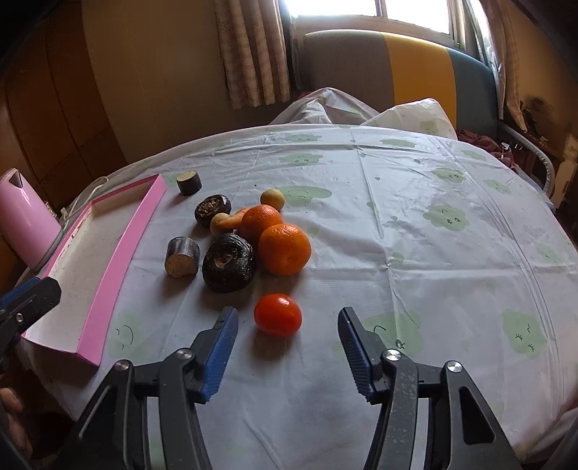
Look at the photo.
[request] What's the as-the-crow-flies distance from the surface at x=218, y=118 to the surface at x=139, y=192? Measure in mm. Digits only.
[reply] 1076
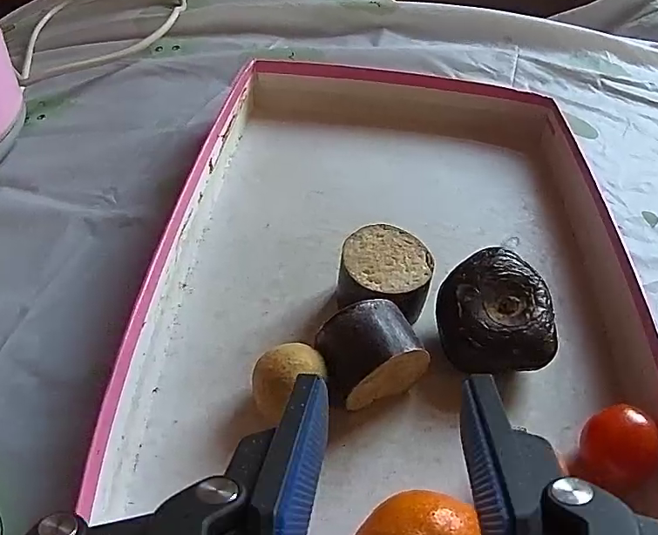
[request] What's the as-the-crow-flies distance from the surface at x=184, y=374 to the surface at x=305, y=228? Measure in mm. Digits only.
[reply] 91
